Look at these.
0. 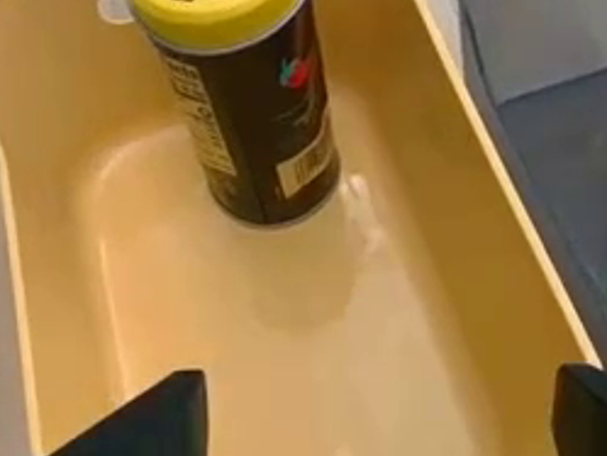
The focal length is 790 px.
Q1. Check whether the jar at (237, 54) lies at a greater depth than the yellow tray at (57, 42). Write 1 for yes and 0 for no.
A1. 0

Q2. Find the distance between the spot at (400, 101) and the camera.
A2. 27.0 cm.

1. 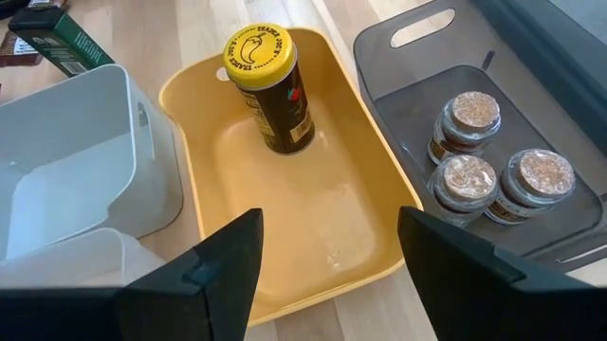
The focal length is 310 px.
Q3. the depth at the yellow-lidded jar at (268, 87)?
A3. 20.5 cm.

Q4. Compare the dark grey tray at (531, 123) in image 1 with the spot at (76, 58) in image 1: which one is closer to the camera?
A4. The dark grey tray at (531, 123) in image 1.

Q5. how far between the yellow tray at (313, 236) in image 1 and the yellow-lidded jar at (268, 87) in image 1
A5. 12.4 cm.

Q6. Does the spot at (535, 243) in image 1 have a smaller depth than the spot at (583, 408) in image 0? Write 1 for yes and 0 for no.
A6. 0

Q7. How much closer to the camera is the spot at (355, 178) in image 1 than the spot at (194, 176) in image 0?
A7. 4.0 cm.

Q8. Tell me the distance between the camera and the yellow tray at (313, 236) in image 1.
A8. 25.5 cm.

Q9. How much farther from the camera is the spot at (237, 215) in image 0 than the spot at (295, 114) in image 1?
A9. 4.8 cm.

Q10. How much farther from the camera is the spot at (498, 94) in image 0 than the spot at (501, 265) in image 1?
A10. 24.5 cm.

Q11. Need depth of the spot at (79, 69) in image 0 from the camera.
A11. 28.3 cm.

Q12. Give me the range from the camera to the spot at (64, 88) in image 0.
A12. 28.4 cm.

